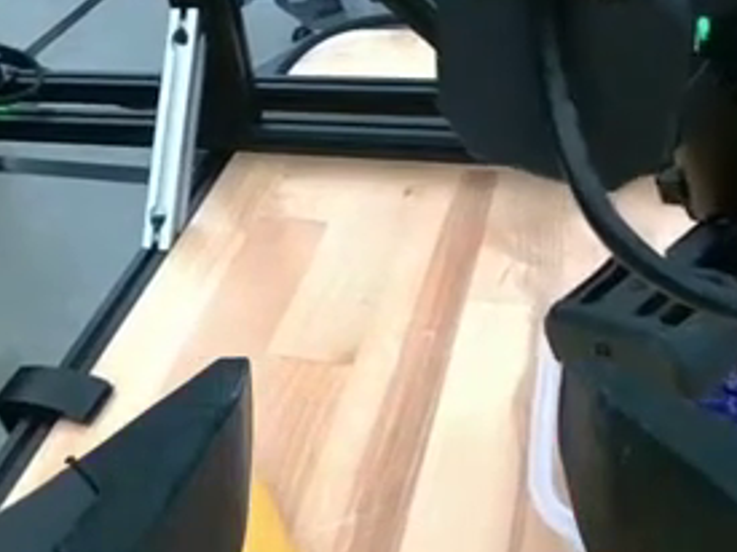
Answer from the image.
Operator: At what distance from the camera does point column 724, row 507 appear?
[A] 0.071 m
[B] 0.151 m
Robot: A
Operator: Let me check the distance from point column 724, row 507 to point column 513, row 534.
[A] 0.147 m
[B] 0.298 m
[C] 0.602 m
[D] 0.073 m
Robot: B
Operator: How much distance separates the camera from point column 513, row 534?
[A] 0.355 m
[B] 0.224 m
Robot: A
Operator: Which one's nearer, point column 714, row 170 or point column 79, row 9?
[A] point column 714, row 170
[B] point column 79, row 9
Robot: A
Operator: Which is further off, point column 355, row 542 or point column 253, row 309?
[A] point column 253, row 309
[B] point column 355, row 542
Robot: A
Operator: In this picture, how far from the camera is point column 497, row 507?
[A] 0.117 m
[B] 0.207 m
[C] 0.645 m
[D] 0.365 m
Robot: D
Operator: Can you estimate how far point column 253, row 309 is from point column 497, row 507?
[A] 0.176 m
[B] 0.107 m
Robot: A
